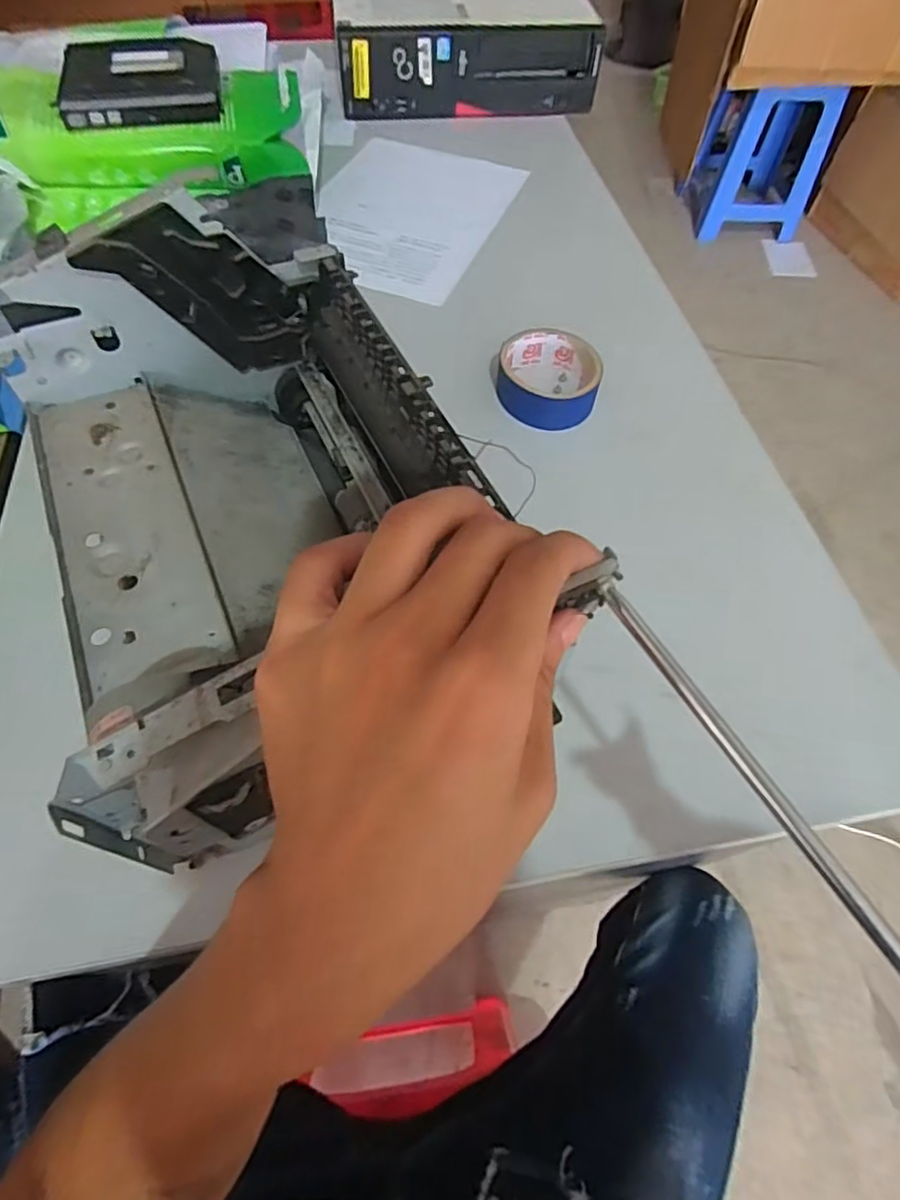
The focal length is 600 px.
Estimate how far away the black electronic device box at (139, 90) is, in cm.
55.7
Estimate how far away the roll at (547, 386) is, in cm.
51.6
